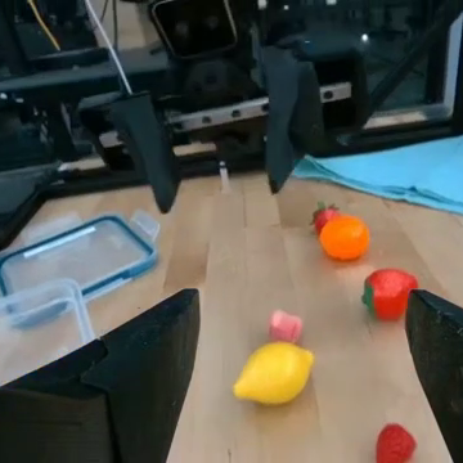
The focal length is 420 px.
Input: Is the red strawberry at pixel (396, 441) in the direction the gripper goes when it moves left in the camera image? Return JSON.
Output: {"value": "no"}
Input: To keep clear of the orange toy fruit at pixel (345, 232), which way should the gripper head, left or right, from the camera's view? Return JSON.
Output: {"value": "left"}
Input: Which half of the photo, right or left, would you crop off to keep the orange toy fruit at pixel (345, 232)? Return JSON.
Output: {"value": "left"}
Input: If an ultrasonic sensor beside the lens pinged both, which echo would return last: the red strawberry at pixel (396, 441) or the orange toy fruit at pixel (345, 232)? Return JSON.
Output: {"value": "the orange toy fruit"}
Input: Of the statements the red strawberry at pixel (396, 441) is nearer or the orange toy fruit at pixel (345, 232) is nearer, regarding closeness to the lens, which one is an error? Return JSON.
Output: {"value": "the orange toy fruit is nearer"}
